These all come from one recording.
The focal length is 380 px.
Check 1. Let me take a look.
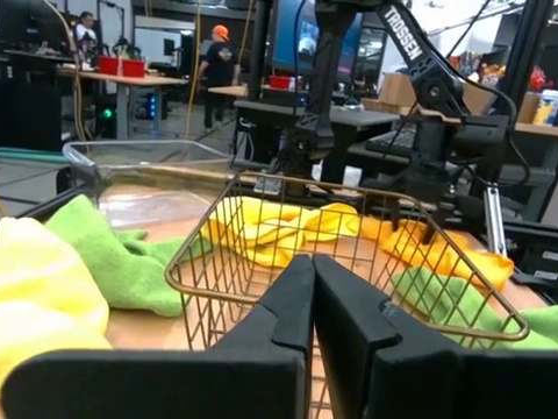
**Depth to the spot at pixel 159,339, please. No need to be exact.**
36 cm.

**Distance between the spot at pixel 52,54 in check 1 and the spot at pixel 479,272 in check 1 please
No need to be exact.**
533 cm.

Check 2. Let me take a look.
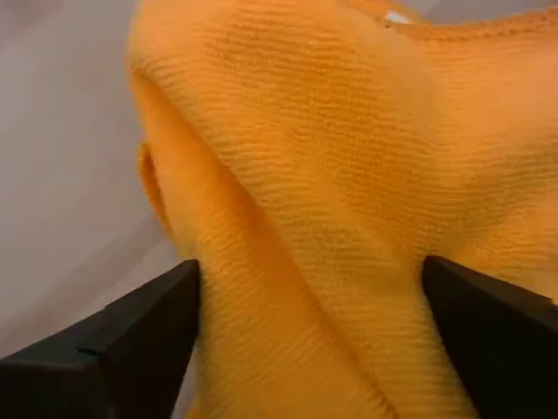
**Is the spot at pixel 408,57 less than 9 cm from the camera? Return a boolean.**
False

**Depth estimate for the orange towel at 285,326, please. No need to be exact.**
11 cm.

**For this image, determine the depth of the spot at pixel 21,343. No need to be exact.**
12 cm.

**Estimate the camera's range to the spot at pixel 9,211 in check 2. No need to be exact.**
13 cm.

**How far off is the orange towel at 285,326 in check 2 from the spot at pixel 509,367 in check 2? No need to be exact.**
5 cm.

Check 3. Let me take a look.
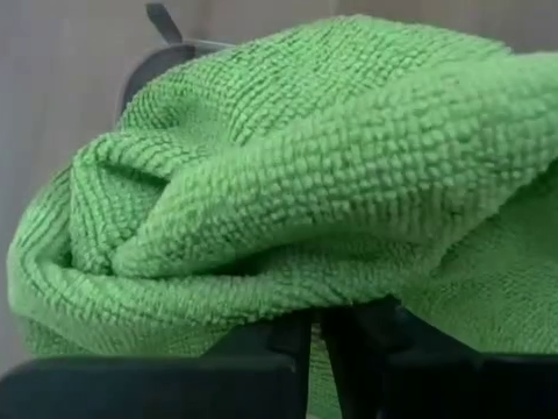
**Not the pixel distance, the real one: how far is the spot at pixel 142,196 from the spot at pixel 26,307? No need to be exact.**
4 cm.

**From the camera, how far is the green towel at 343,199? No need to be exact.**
7 cm.

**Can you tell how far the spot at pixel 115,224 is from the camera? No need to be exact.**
9 cm.

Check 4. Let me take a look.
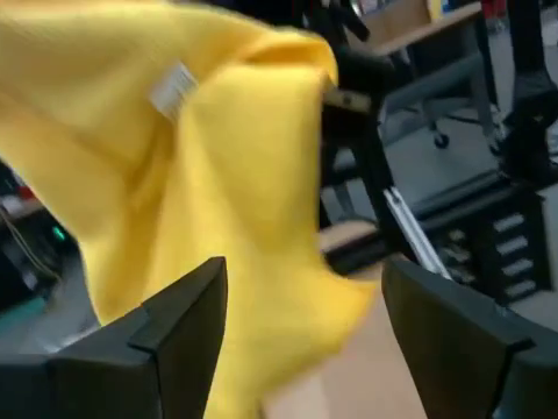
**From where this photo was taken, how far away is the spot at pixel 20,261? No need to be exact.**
435 cm.

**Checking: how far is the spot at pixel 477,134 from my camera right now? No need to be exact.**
332 cm.

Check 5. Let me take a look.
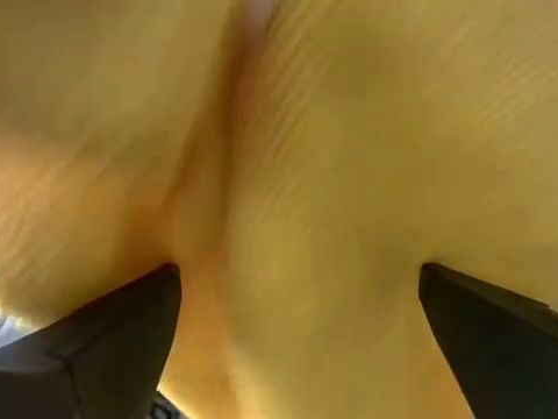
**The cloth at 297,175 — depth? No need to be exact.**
10 cm.

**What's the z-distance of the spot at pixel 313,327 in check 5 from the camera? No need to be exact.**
11 cm.

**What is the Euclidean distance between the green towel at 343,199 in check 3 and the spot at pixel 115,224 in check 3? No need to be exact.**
5 cm.

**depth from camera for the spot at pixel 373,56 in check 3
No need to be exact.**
8 cm.

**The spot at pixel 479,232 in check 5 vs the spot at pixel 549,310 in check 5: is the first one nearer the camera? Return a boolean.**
False

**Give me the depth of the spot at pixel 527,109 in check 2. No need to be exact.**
12 cm.

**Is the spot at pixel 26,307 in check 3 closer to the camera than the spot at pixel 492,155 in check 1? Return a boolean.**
True

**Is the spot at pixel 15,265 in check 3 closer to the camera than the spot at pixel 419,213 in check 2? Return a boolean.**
True

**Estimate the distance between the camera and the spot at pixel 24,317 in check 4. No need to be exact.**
388 cm.

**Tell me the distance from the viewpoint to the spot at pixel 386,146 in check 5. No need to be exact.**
10 cm.

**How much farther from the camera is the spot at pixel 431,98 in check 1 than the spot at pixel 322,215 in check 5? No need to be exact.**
48 cm.

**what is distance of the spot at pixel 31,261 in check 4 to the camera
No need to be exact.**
447 cm.

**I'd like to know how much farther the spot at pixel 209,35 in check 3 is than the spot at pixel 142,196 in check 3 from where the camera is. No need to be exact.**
5 cm.

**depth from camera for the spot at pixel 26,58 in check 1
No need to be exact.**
415 cm.

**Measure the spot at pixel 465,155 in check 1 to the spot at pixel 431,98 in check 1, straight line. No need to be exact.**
10 cm.

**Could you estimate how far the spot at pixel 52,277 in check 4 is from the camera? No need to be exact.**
460 cm.

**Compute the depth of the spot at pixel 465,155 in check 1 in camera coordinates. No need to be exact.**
58 cm.

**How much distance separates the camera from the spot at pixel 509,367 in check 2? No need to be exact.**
7 cm.

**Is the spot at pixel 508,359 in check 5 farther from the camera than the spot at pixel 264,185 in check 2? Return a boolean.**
False

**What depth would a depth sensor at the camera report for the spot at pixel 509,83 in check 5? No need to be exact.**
9 cm.

